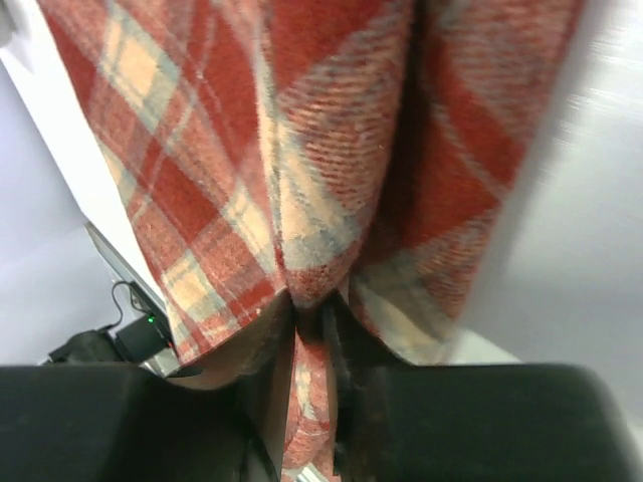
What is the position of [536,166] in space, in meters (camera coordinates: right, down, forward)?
(0.046, -0.017, 0.086)

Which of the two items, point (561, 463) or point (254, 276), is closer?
point (561, 463)

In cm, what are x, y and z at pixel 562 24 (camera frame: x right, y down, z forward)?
(4.2, -3.8, 6.8)

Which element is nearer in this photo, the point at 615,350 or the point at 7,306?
the point at 615,350

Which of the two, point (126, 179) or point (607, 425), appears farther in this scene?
point (126, 179)

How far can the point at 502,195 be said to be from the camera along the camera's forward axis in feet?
0.299

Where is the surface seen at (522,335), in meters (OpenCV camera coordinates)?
(0.057, 0.026, 0.112)

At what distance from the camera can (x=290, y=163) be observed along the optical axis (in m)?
0.096

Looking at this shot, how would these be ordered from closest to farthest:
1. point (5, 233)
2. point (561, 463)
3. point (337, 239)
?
point (561, 463) → point (337, 239) → point (5, 233)

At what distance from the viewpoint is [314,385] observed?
175mm

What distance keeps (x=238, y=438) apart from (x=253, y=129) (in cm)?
12.1

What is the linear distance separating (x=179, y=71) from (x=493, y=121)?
0.135 metres

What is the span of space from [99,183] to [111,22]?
0.339 meters

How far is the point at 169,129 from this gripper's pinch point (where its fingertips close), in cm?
10.9

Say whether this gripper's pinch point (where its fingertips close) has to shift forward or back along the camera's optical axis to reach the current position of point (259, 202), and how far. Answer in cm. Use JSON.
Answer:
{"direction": "forward", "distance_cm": 2.5}

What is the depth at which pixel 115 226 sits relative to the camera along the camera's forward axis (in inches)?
21.01

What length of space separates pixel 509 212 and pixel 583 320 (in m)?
0.032

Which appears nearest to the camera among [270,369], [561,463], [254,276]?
[561,463]

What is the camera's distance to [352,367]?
0.075 m

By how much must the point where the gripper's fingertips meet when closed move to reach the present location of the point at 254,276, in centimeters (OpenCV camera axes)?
(-3.1, -0.2, 5.9)

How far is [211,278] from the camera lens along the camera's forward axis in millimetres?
236

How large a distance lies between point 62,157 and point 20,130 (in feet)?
0.393

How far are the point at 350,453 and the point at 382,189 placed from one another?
0.076 metres

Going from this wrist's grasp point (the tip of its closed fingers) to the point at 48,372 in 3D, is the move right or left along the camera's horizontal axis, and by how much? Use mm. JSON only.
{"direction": "left", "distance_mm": 19}

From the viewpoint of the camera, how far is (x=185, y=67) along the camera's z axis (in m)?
0.162

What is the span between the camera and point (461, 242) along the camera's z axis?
103 millimetres

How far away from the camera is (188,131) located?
18.3 centimetres
